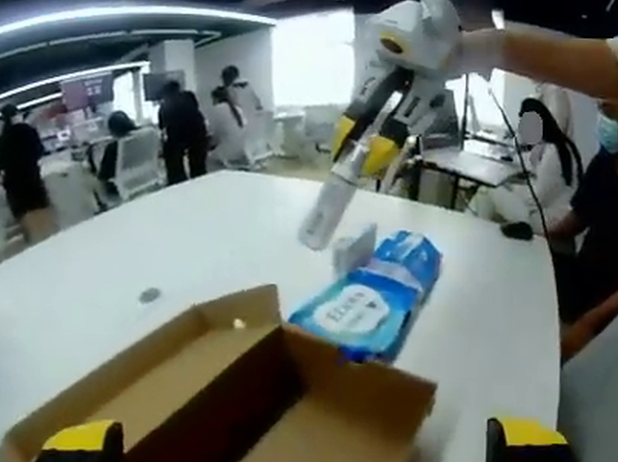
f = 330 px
Along the camera's viewing axis, the spot at 255,43 is 209 inches out.
The distance separating the spot at 94,126 and the spot at 534,372 is roughly 146 inches.
Out of the spot at 148,129 and the spot at 88,350, closest to the camera is the spot at 88,350.
